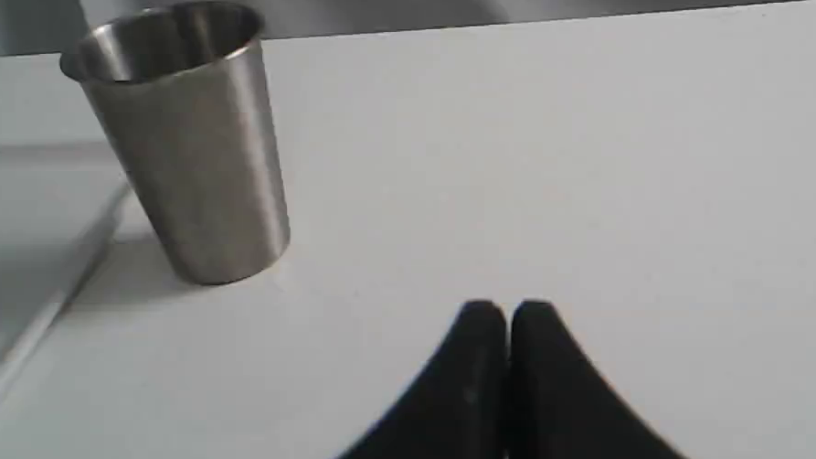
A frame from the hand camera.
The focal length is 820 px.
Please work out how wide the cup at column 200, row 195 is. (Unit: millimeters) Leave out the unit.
72
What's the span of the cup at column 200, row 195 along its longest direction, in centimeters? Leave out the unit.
13.9
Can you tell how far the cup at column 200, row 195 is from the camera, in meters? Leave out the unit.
0.387
